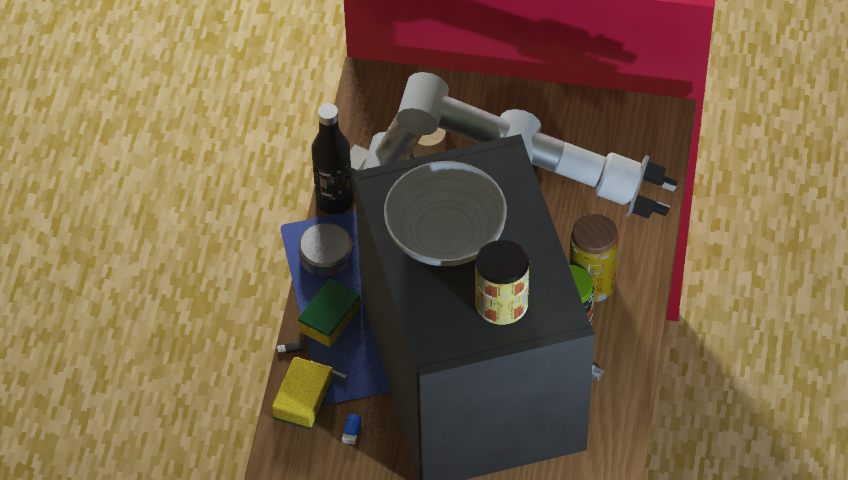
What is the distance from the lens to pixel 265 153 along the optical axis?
17.036ft

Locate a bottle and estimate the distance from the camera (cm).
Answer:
[331,164], 407.9 cm

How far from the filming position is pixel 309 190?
16.860 feet

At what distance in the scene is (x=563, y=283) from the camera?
146.49 inches

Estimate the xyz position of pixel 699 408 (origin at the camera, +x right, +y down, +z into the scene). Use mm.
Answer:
(507, 310, 4841)

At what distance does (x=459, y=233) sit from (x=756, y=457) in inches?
48.10

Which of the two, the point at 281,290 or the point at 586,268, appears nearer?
the point at 586,268

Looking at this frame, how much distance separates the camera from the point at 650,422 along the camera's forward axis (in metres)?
3.96

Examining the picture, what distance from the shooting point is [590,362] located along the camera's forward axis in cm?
372.9

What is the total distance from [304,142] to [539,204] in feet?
4.82

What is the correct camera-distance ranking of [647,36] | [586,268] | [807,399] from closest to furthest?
[586,268] → [647,36] → [807,399]

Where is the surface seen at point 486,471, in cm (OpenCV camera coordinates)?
(9.3, 34.4, 390.2)

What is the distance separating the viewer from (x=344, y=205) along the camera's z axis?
4178mm

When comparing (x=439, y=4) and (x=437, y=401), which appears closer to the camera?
(x=437, y=401)

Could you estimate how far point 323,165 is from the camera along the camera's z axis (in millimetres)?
4084

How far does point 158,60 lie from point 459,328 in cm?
182.0

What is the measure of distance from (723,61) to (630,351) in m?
1.41

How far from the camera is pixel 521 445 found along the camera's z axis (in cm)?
386.7
